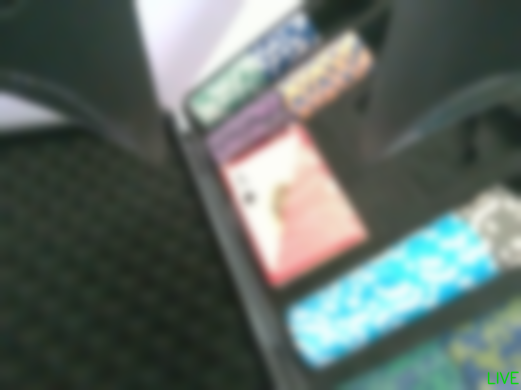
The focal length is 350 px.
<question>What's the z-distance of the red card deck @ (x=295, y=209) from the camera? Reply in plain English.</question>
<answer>Seen from the camera, the red card deck @ (x=295, y=209) lies at a depth of 231 mm.</answer>
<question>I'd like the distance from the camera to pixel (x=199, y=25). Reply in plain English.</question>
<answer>In camera coordinates, pixel (x=199, y=25) has a depth of 446 mm.</answer>
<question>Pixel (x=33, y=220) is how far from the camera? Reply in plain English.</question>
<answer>Pixel (x=33, y=220) has a depth from the camera of 266 mm.</answer>
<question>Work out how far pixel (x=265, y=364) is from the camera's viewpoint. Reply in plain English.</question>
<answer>The z-distance from the camera to pixel (x=265, y=364) is 216 mm.</answer>
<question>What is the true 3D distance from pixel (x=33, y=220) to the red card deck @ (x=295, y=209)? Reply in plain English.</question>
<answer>From pixel (x=33, y=220) to the red card deck @ (x=295, y=209) it is 199 mm.</answer>
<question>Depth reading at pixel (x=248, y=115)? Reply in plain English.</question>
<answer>From the lens, pixel (x=248, y=115) is about 270 mm away.</answer>
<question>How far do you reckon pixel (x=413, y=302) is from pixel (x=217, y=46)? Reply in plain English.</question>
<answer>The segment joining pixel (x=413, y=302) and pixel (x=217, y=46) has a length of 364 mm.</answer>
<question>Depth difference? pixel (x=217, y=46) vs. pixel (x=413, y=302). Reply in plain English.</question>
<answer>From the viewpoint, pixel (x=217, y=46) is farther than pixel (x=413, y=302) by approximately 243 mm.</answer>
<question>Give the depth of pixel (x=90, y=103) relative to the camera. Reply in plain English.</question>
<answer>The depth of pixel (x=90, y=103) is 86 mm.</answer>
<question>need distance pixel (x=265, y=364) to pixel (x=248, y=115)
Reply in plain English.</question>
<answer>Pixel (x=265, y=364) and pixel (x=248, y=115) sit about 175 mm from each other.</answer>
